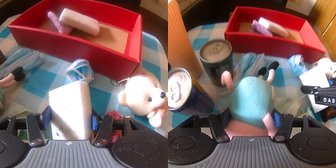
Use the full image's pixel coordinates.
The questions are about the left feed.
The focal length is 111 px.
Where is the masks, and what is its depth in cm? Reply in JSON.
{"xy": [79, 70], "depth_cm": 17.8}
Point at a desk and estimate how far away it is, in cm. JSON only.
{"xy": [41, 81], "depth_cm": 21.4}
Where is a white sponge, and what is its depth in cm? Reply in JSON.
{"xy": [70, 108], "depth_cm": 11.6}
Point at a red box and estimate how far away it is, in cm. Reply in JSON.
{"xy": [82, 47], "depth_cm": 17.0}
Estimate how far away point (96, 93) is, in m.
0.19
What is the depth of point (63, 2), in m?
0.28
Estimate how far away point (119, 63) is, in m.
0.16
